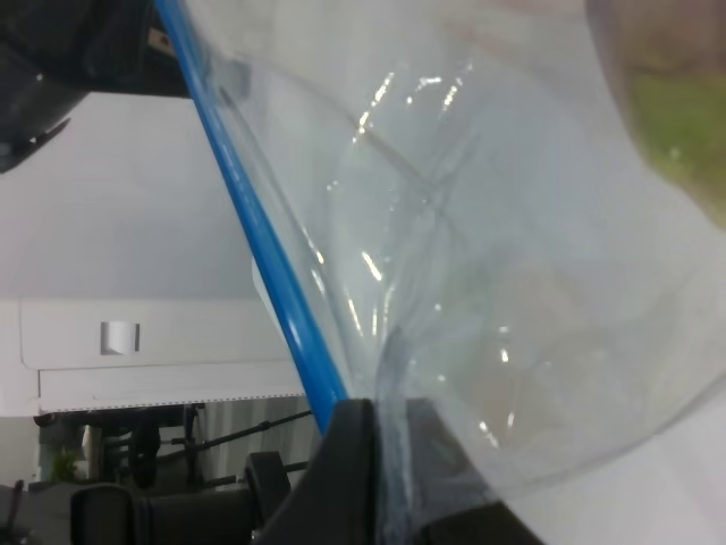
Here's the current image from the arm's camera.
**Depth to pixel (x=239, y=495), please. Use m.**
It's about 0.54 metres away.

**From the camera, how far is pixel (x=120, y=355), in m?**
1.28 metres from the camera.

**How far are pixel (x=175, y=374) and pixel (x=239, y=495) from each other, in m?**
I get 0.83 metres.

